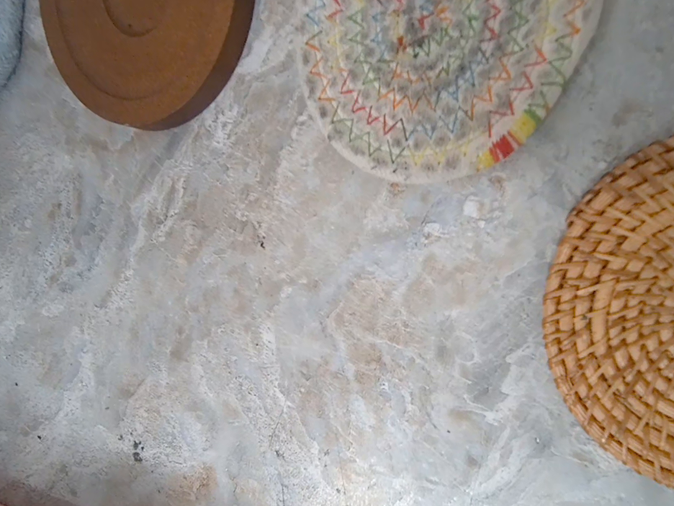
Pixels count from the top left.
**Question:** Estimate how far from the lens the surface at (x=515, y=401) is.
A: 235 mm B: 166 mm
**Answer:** B

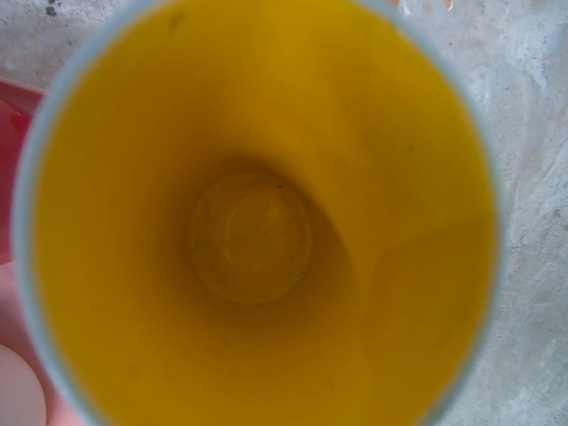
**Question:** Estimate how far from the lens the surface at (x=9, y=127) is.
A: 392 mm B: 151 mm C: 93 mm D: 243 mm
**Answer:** C

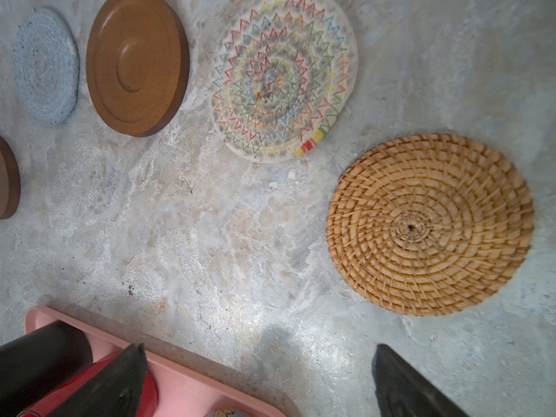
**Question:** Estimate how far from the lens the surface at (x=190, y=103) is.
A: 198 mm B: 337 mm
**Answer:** A

